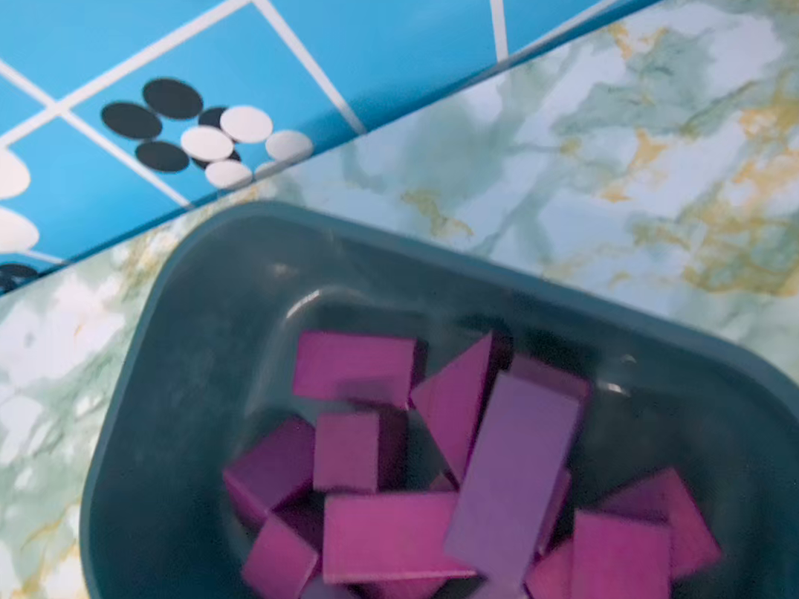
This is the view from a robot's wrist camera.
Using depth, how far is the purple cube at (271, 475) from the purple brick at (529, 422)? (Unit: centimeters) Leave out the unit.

12.0

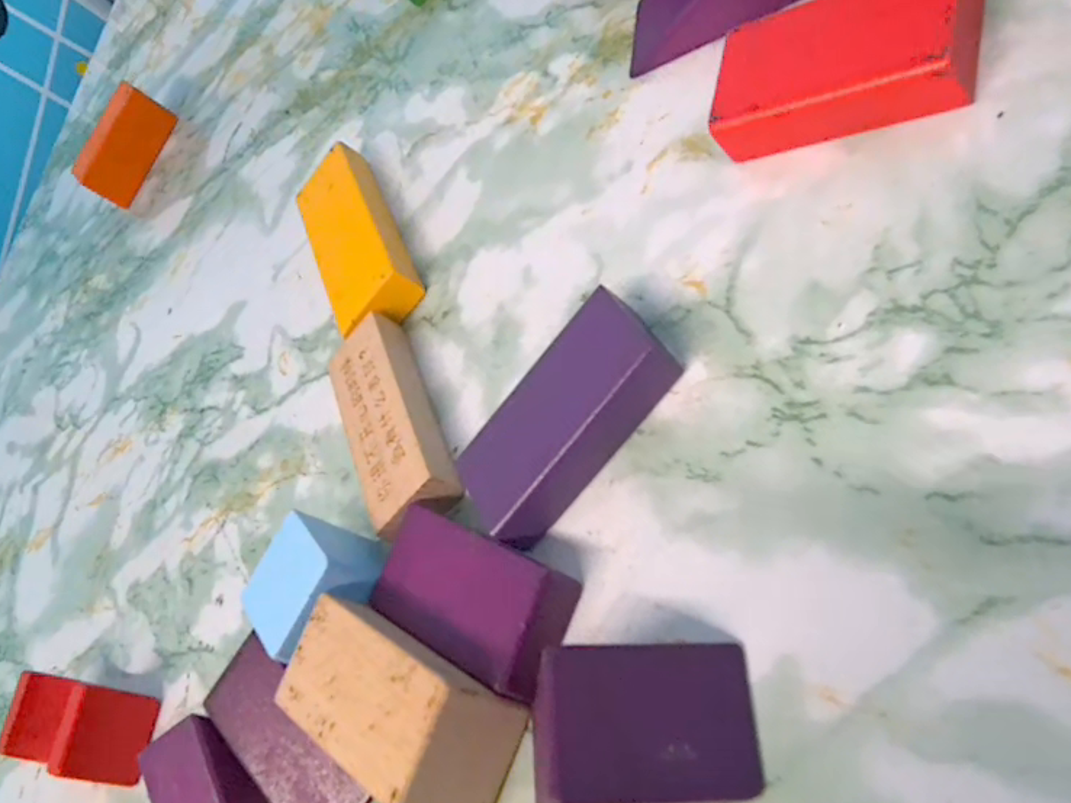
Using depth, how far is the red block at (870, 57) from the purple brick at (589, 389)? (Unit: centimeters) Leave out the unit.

9.3

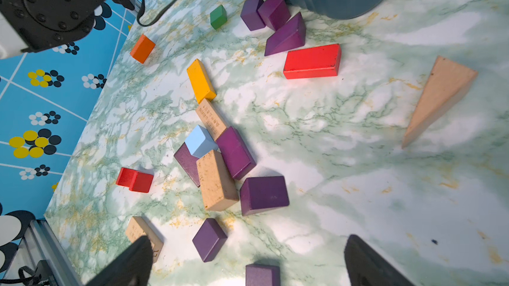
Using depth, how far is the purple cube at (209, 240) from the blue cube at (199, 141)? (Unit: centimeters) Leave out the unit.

10.8

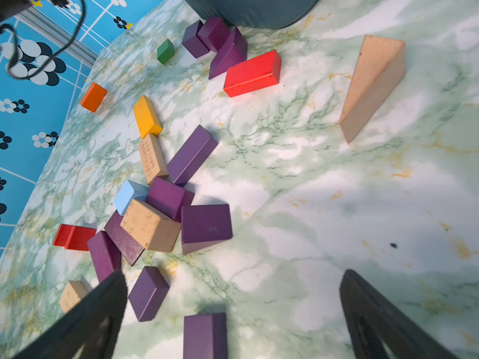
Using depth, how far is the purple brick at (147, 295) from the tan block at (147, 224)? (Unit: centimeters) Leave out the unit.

5.5

